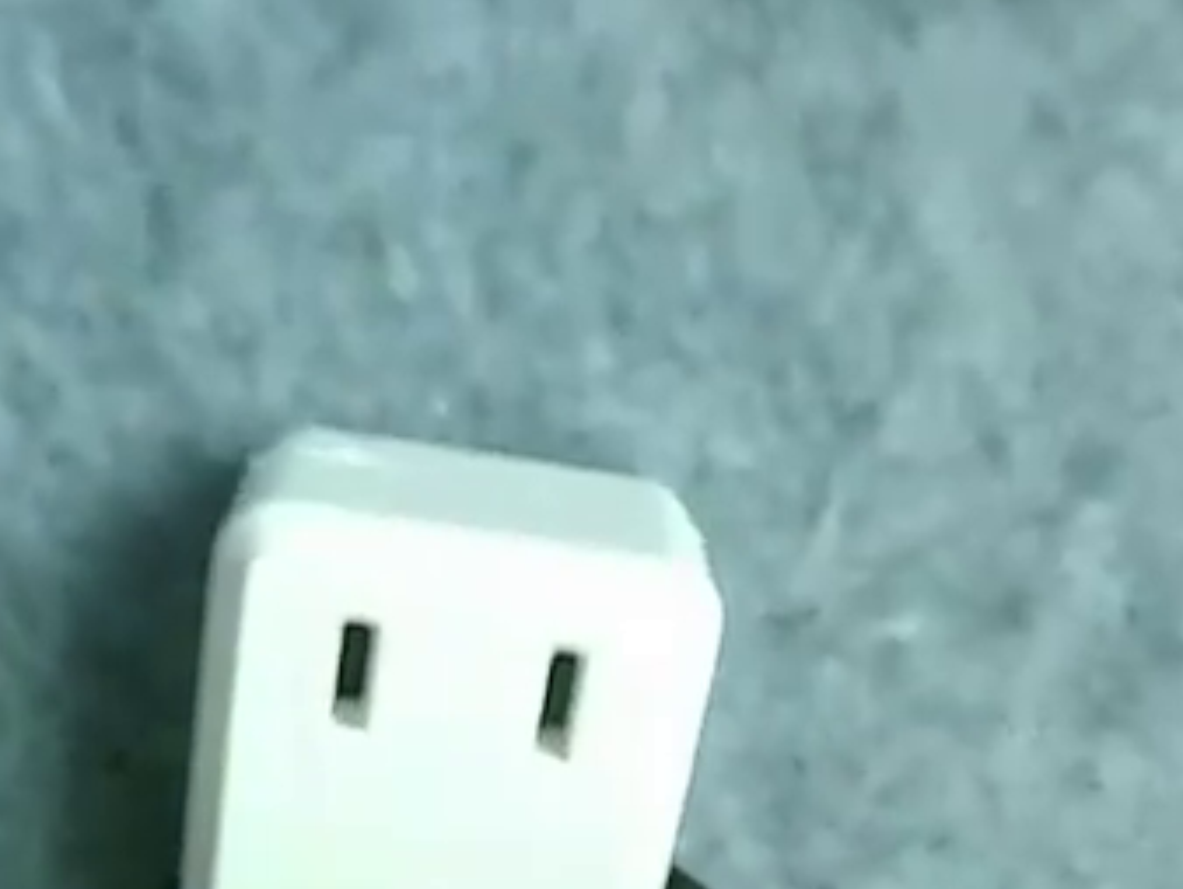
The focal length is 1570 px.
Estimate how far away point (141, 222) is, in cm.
9.3
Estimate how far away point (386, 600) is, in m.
0.09
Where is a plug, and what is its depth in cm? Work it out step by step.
Position in the image: (460, 649)
Endpoints: (188, 810), (666, 881)
Size in pixels = sqrt((666 - 188)**2 + (881 - 810)**2) = 483 px
Real size ~ 2.9 cm
Distance = focal length * real size / size in pixels = 1570 * 2.9 / 483 = 9.4 cm
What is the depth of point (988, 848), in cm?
11.2
